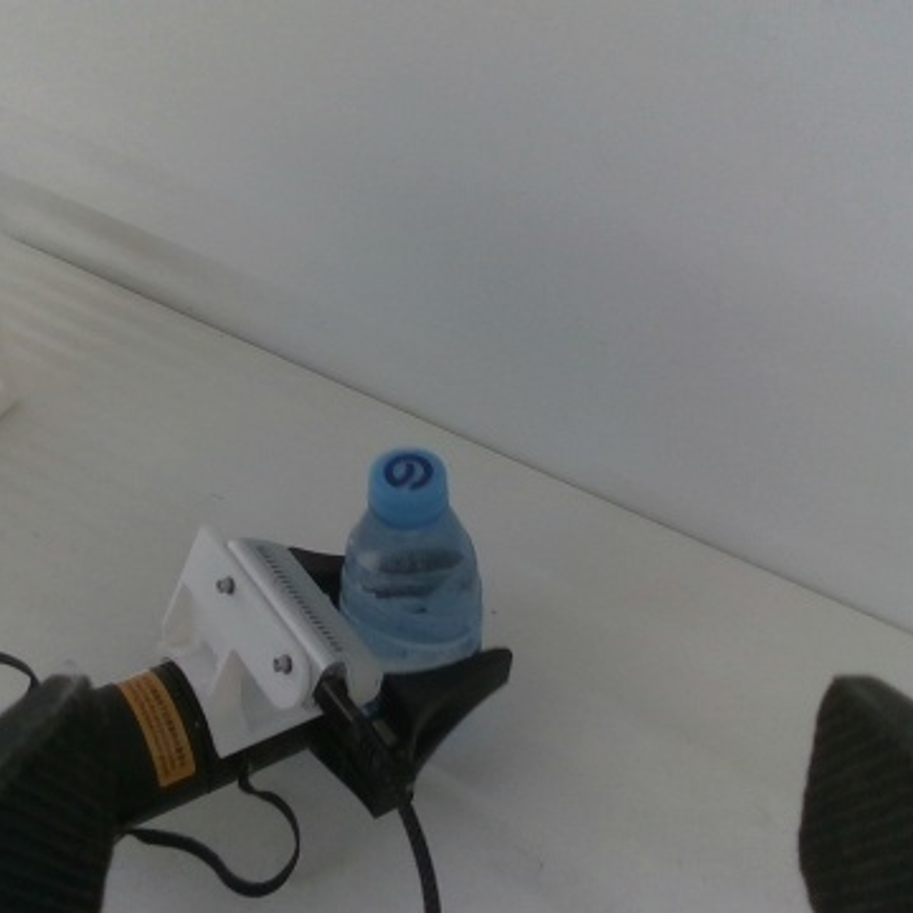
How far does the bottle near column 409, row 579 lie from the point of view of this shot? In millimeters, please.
452 millimeters or so.
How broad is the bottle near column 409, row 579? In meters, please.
0.052 meters wide.
